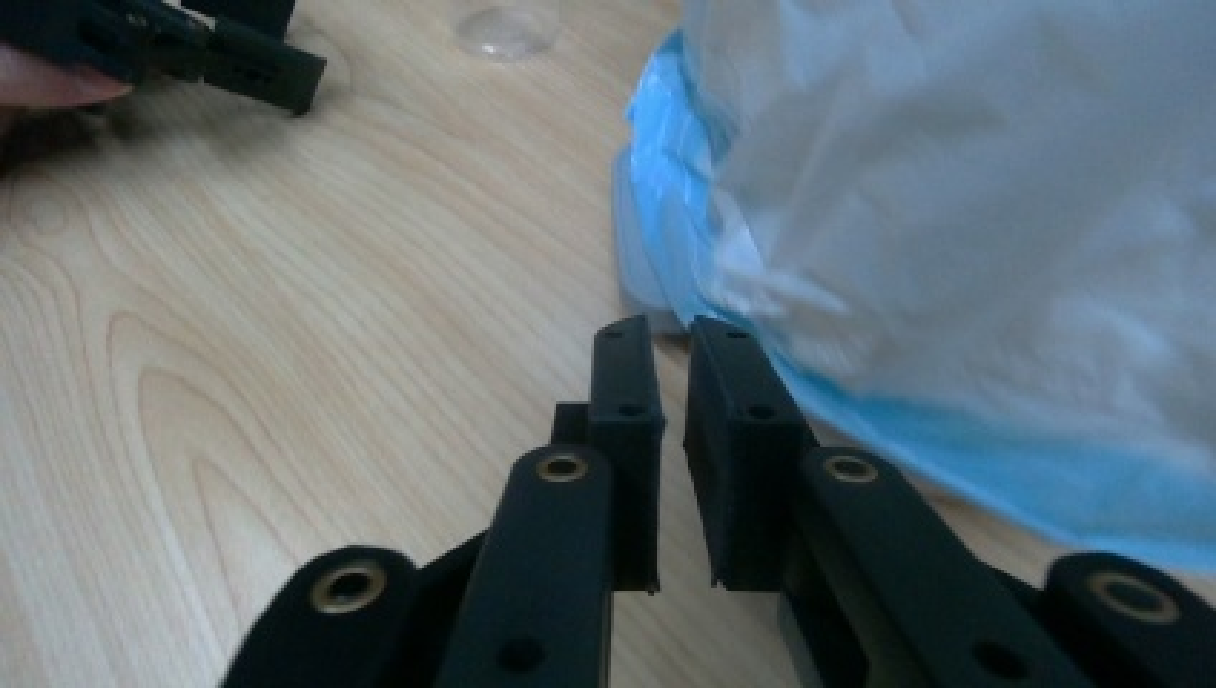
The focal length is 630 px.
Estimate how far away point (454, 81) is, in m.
0.27
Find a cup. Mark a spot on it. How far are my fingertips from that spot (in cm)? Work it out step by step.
Where the fingertips would meet: at (656, 380), depth ≈ 11.2 cm
Cup: at (503, 30), depth ≈ 29.0 cm
Forward = object depth - fingertip depth = 29.0 - 11.2 = 17.8 cm
Right of the fingertips ≈ -5.7 cm
Down from the fingertips ≈ -15.3 cm
Distance = √(forward² + right² + down²) = √(17.8² + (-5.7)² + (-15.3)²) = 24.2 cm
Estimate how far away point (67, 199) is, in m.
0.23
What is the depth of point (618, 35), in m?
0.28
